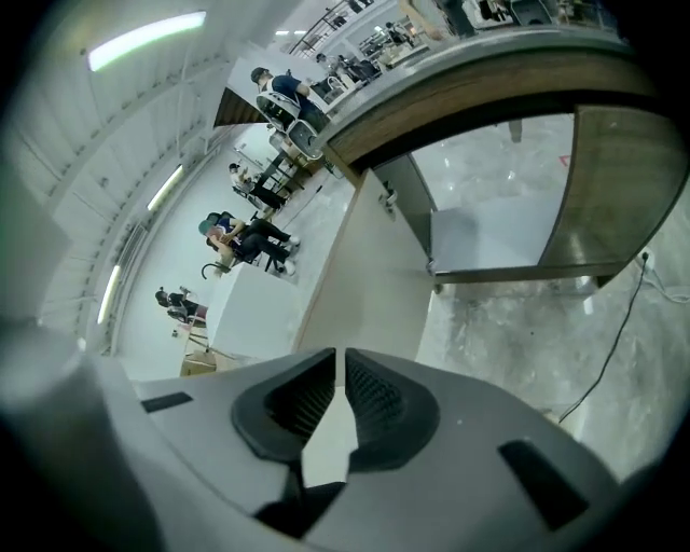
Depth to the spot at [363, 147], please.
8.8 inches
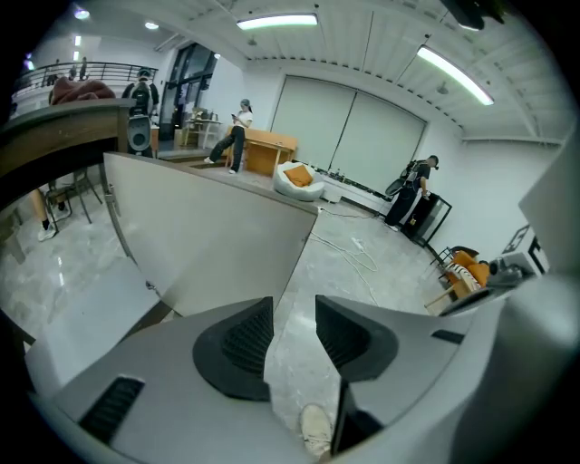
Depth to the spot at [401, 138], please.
91.0 inches
